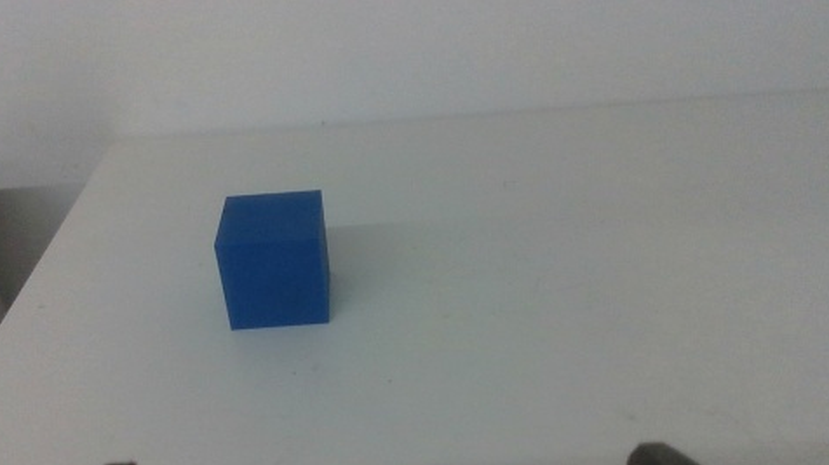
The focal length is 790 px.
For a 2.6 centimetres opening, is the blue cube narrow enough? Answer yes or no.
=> no
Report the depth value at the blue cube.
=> 37.2 centimetres
